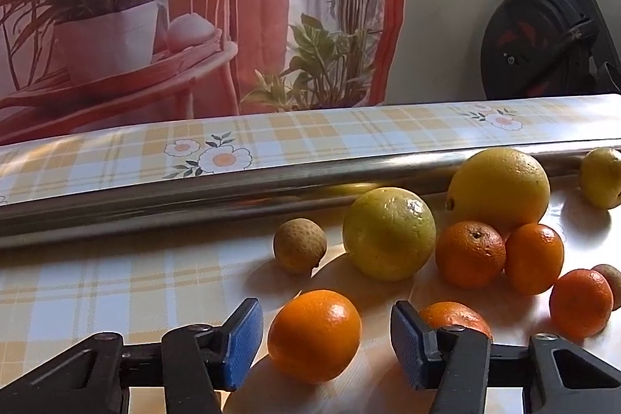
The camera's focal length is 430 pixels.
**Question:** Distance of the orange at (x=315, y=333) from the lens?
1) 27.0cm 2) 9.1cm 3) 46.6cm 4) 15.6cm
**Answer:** 4

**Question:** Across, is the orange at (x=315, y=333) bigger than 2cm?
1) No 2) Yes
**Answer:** 2

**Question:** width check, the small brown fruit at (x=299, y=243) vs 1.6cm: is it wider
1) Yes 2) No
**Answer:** 1

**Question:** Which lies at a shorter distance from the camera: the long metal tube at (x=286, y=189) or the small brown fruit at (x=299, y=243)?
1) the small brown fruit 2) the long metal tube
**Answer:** 1

